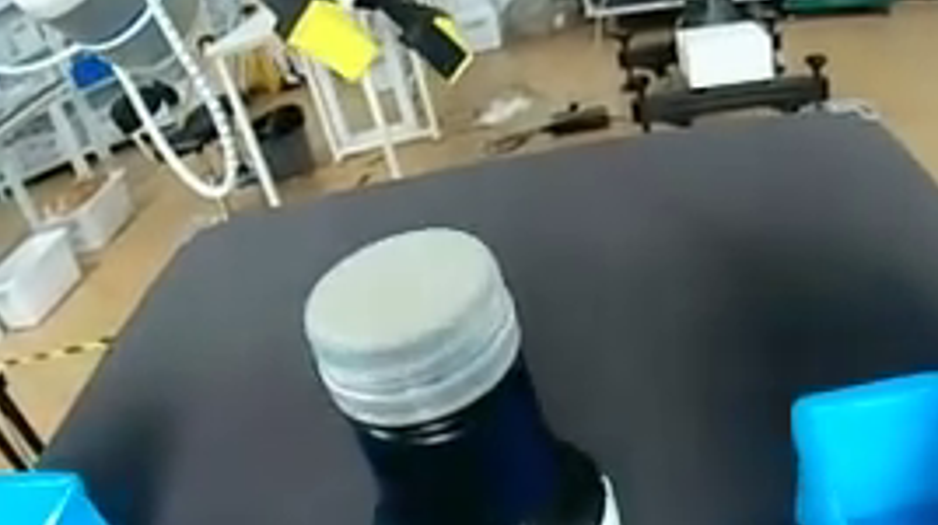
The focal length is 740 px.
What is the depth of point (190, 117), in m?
2.450
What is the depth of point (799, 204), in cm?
51.0
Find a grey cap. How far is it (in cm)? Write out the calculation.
Position in the image: (411, 323)
Endpoints: (315, 361), (507, 297)
Size in pixels = sqrt((507 - 315)**2 + (361 - 297)**2) = 202 px
Actual size ~ 3.8 cm
Distance = focal length * actual size / size in pixels = 740 * 3.8 / 202 = 13.9 cm
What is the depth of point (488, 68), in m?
3.441
